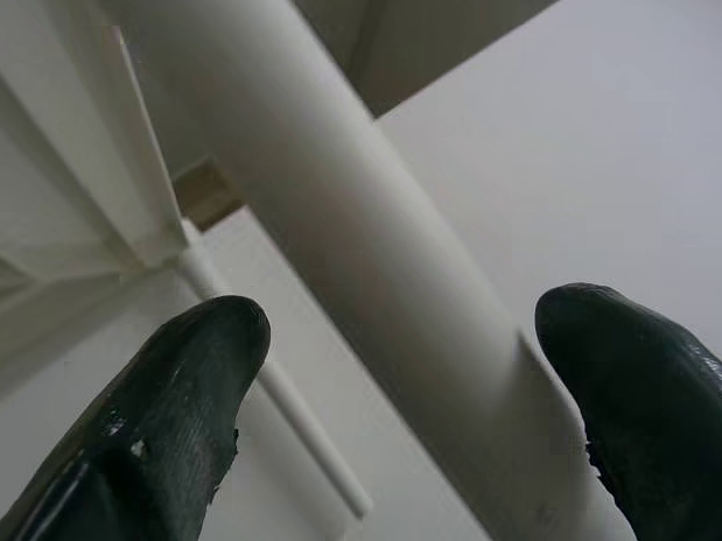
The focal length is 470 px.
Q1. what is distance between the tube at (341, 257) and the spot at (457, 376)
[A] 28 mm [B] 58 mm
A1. A

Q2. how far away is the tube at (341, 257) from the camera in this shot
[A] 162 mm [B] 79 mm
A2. B

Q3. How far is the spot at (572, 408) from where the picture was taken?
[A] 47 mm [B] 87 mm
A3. B

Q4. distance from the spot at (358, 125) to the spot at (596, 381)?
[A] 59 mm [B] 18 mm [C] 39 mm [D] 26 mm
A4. A

